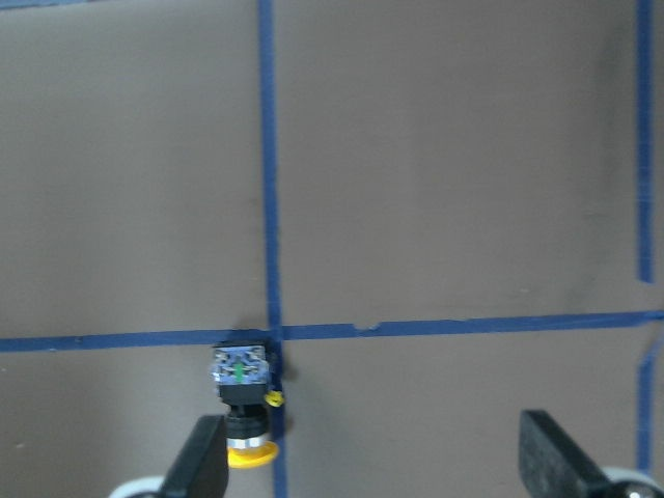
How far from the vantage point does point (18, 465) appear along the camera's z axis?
13.44 inches

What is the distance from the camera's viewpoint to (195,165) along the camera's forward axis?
0.33m

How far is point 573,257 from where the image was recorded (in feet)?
1.02

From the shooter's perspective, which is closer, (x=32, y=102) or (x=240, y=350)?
(x=240, y=350)

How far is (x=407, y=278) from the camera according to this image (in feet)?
1.05

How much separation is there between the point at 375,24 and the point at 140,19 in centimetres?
15.9

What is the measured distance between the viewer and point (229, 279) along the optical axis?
32.7 centimetres

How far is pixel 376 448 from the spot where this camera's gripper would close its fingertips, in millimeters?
180

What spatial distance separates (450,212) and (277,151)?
4.79 inches

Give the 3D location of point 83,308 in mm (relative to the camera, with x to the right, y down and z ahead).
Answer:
(-174, 40, 335)

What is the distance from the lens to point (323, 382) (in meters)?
0.33

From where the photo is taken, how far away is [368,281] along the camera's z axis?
0.32 m

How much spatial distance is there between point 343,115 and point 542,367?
211 mm

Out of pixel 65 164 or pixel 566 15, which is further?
pixel 65 164

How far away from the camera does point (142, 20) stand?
327 mm

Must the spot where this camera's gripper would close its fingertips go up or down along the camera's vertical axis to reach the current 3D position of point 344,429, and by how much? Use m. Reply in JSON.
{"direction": "down", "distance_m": 0.062}

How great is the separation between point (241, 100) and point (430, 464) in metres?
0.28

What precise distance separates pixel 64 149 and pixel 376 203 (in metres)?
0.22

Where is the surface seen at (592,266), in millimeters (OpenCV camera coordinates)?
(168, 10, 311)

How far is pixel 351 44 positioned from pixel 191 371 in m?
0.25

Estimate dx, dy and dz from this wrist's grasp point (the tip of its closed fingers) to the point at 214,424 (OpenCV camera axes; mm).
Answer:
(-46, -8, -23)

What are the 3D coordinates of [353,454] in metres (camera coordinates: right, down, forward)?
(0.013, 0.138, 0.324)

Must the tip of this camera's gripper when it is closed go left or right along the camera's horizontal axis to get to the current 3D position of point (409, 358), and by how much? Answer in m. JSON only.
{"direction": "right", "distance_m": 0.038}

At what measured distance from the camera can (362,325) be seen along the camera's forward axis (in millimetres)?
322

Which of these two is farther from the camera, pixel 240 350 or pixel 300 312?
pixel 300 312
